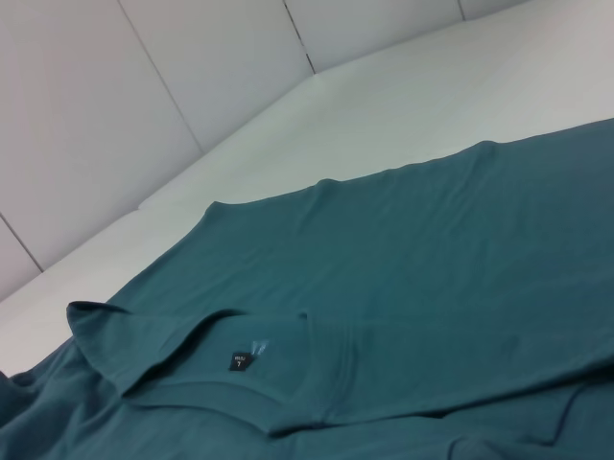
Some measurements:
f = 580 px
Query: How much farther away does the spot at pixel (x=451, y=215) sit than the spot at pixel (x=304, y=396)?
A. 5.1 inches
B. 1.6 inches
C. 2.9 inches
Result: A
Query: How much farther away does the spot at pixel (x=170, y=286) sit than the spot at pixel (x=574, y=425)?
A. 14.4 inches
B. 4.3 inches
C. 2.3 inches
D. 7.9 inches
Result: A
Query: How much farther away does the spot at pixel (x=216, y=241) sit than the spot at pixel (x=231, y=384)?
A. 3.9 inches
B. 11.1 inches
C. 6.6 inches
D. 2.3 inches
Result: B
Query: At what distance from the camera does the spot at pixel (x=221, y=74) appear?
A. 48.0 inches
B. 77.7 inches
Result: A
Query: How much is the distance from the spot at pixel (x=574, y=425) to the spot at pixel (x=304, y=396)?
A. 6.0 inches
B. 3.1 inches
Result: A
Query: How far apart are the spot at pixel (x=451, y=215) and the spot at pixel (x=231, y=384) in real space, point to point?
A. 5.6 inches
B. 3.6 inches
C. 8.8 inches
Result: C
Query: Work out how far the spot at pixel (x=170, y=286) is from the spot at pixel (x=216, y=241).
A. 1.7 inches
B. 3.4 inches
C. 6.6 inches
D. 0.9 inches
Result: B
